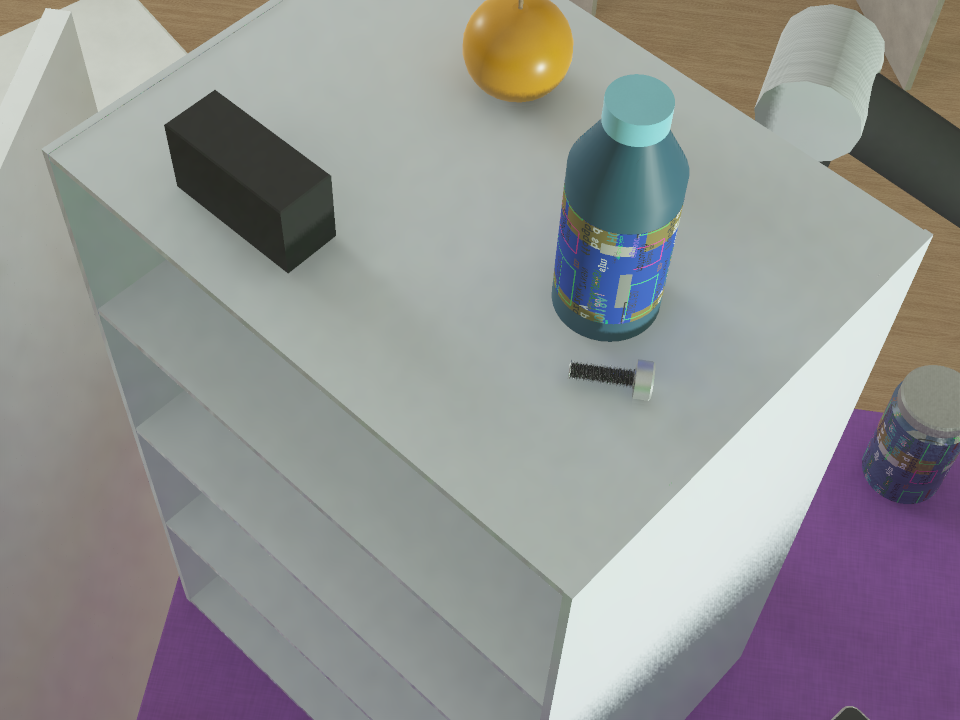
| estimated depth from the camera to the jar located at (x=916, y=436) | 1.217 meters. |
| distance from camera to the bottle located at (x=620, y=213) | 0.630 meters. |
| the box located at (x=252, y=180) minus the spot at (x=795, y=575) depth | -0.564 meters. |
